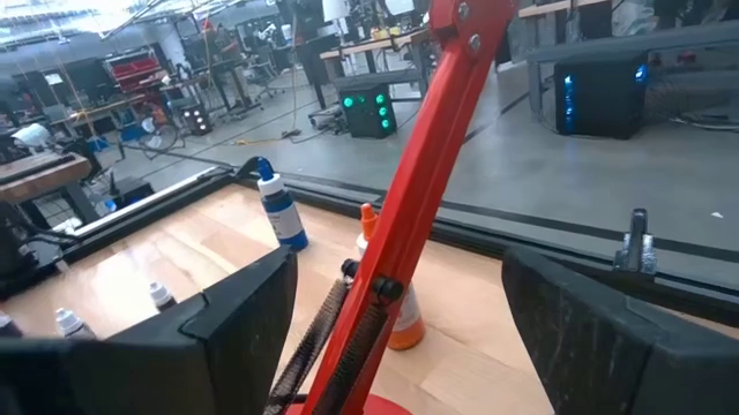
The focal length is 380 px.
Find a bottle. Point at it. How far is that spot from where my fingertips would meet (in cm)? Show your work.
Where the fingertips would meet: at (405, 270), depth ≈ 10.9 cm
Bottle: at (281, 209), depth ≈ 43.3 cm
Forward = object depth - fingertip depth = 43.3 - 10.9 = 32.4 cm
Right of the fingertips ≈ -11.2 cm
Down from the fingertips ≈ -1.6 cm
Distance = √(forward² + right² + down²) = √(32.4² + (-11.2)² + (-1.6)²) = 34.3 cm
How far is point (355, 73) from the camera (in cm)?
358.1
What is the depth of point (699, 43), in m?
2.136
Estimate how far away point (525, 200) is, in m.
2.053
